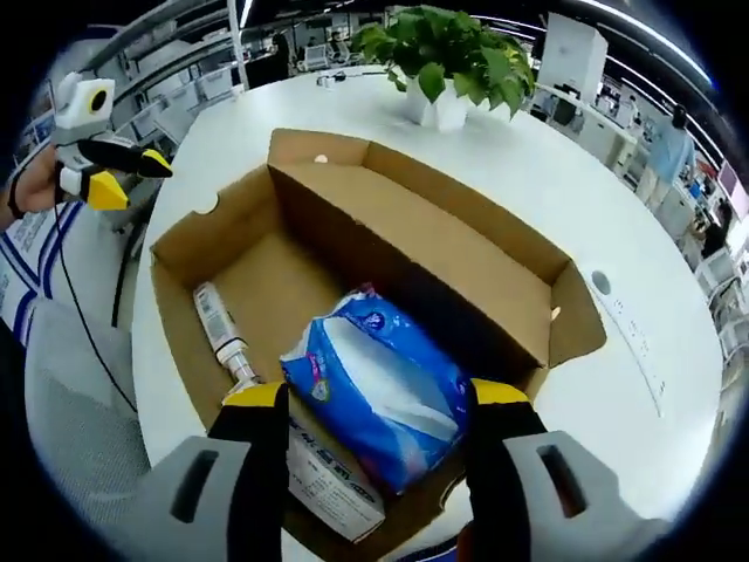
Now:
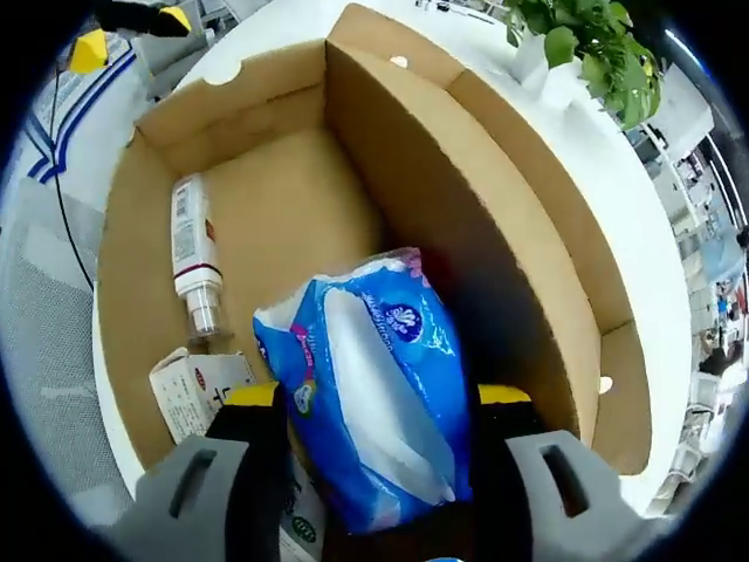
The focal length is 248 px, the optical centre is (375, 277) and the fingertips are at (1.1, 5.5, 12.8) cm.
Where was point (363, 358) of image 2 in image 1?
[357, 346]
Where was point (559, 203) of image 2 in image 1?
[472, 211]
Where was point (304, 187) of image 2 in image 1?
[286, 270]
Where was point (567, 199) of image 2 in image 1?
[481, 209]
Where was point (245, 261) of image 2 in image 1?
[260, 330]
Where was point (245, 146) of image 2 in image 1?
[235, 253]
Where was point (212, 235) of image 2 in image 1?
[232, 319]
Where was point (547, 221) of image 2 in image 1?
[464, 230]
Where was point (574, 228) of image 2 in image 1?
[494, 224]
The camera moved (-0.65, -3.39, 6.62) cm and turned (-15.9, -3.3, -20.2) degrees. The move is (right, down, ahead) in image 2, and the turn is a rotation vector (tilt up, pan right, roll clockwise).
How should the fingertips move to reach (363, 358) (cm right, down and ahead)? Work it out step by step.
Same point in image 1: (357, 346)
Lens distortion: small
Without the rotation = (357, 346) rotated by (15.9, 3.3, 20.2) degrees = (361, 269)
Disparity in y = 269 - 358 = -89 px
Pixels from centre = 269 - 277 = -8 px
Depth = (focal length * move down - pixels from centre * move ahead) / disparity = (248 * (-3.39) - (-8) * 6.62) / (-89) = (-840.72 - (-52.96)) / (-89) = -787.76 / (-89) = 8.9 cm
Right of the camera = (x - centre x) * depth / focal length = (363 - 375) * 8.9 / 248 = -0.4 cm
Down from the camera = (y - centre y) * depth / focal length = (358 - 277) * 8.9 / 248 = 2.9 cm
From the fingertips = (right, down, depth) - fingertips = (-0.4, 2.9, 8.9) - (1.1, 5.5, 12.8) = (-1.5, -2.6, -3.9) cm
Would the fingertips close on that exact spot? no
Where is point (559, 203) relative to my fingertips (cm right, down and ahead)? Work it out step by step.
Same point in image 1: (472, 211)
Lens distortion: too large to triangulate
Depth by eye ~ 15.4 cm
Right of the camera ~ 15.1 cm
Down from the camera ~ -6.1 cm
From the fingertips = (right, down, depth) - fingertips = (15.1, -6.1, 15.4) - (1.1, 5.5, 12.8) = (14.0, -11.6, 2.6) cm
Would the fingertips close on that exact spot? no
